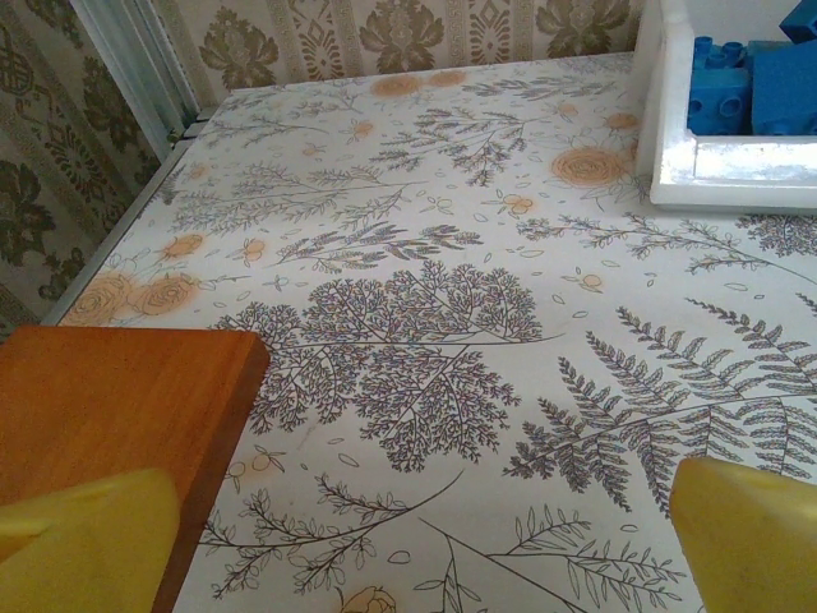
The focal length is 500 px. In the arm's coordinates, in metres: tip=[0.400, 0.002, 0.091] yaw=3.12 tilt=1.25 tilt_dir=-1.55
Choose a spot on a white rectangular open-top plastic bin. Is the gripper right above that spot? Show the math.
White rectangular open-top plastic bin: at (761, 173)
Spot straight below the gripper: (452, 603)
Gap right in the picture ≈ 0.138 m
Gap up in the picture ≈ 0.138 m
Picture right, in the arm's axes = (cos(yaw), sin(yaw)) = (cos(3.12), sin(3.12)) = (-1.000, 0.022)
Picture up, in the arm's axes = (-sin(yaw), cos(yaw)) = (-0.022, -1.000)
Move = gap right × picture right + gap up × picture up = 0.138 × (-1.000, 0.022) + 0.138 × (-0.022, -1.000) = (-0.141, -0.135) m
Target = tip + move = (0.400, 0.002) + (-0.141, -0.135) = (0.259, -0.133) m
Distance to move = √((-0.141)² + (-0.135)²) = 0.195 m
Lined up (within 0.02 m)? 0.195 ≥ 0.02, so no
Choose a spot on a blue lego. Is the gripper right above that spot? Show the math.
Blue lego: at (784, 98)
Spot straight below the gripper: (452, 603)
Gap right in the picture ≈ 0.154 m
Gap up in the picture ≈ 0.166 m
Picture right, in the arm's axes = (cos(yaw), sin(yaw)) = (cos(3.12), sin(3.12)) = (-1.000, 0.022)
Picture up, in the arm's axes = (-sin(yaw), cos(yaw)) = (-0.022, -1.000)
Move = gap right × picture right + gap up × picture up = 0.154 × (-1.000, 0.022) + 0.166 × (-0.022, -1.000) = (-0.158, -0.163) m
Target = tip + move = (0.400, 0.002) + (-0.158, -0.163) = (0.242, -0.161) m
Distance to move = √((-0.158)² + (-0.163)²) = 0.227 m
Lined up (within 0.02 m)? 0.227 ≥ 0.02, so no
